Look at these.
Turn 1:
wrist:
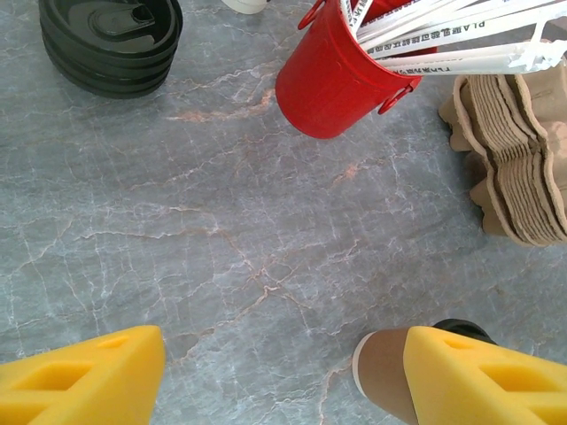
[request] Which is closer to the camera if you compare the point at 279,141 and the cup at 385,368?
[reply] The cup at 385,368.
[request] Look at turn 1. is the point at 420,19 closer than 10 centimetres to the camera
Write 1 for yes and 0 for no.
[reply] 0
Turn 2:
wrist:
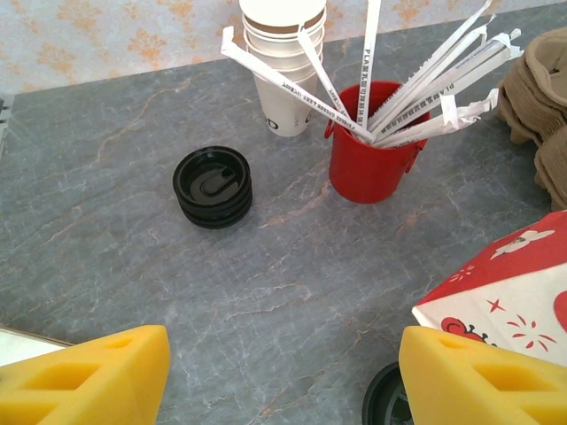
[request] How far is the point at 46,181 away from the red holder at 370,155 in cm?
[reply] 43.8 centimetres.
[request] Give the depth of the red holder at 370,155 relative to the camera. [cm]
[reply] 35.2 centimetres.
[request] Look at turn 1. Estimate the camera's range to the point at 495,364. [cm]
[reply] 7.0 centimetres.
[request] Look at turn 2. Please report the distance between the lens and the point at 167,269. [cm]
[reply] 41.5 centimetres.
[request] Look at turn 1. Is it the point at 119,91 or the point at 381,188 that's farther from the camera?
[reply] The point at 381,188.
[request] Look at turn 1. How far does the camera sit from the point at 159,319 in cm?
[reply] 25.7 centimetres.
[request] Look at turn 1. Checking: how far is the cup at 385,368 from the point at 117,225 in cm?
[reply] 23.0 centimetres.
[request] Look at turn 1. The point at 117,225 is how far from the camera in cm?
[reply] 26.0 centimetres.
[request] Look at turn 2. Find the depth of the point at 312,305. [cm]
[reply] 38.8 centimetres.
